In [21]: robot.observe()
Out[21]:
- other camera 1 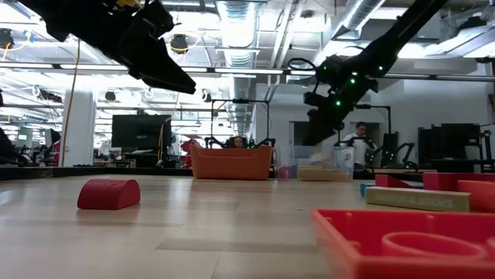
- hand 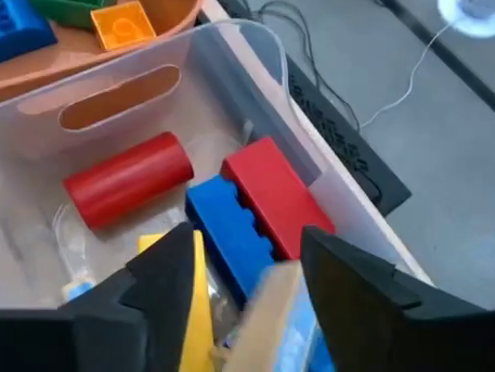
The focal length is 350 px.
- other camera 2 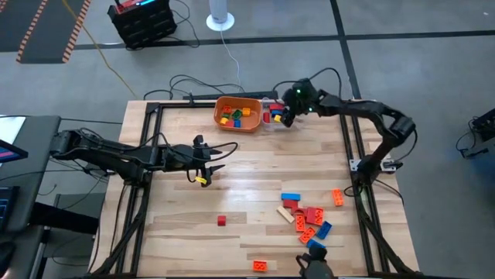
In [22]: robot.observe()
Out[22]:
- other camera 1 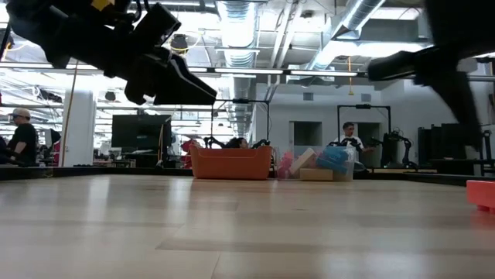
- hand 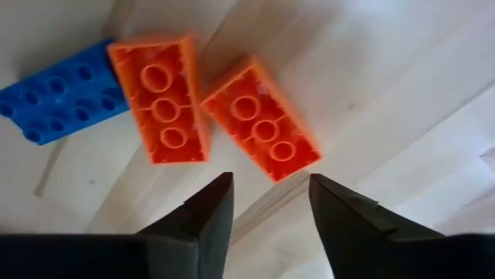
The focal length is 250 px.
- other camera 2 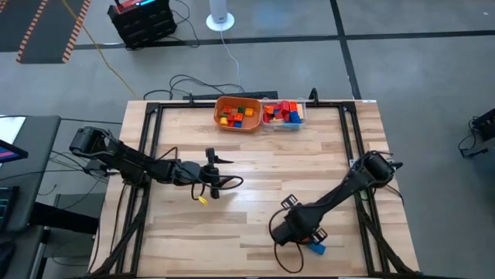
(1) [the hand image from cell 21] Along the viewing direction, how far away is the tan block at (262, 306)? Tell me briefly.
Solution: 0.133 m.
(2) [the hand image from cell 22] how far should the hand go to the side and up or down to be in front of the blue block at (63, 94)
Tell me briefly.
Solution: 0.095 m left and 0.036 m up, then it's aligned.
